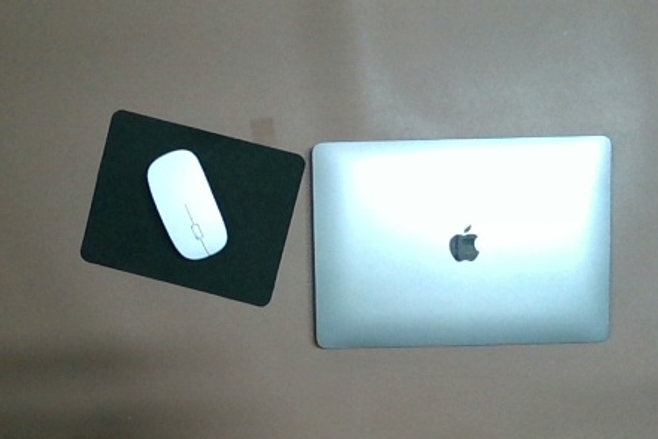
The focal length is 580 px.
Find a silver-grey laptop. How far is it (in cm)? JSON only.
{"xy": [452, 241], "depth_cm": 59.1}
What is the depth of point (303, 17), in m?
0.587
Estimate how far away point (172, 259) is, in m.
0.608
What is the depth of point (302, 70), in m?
0.591
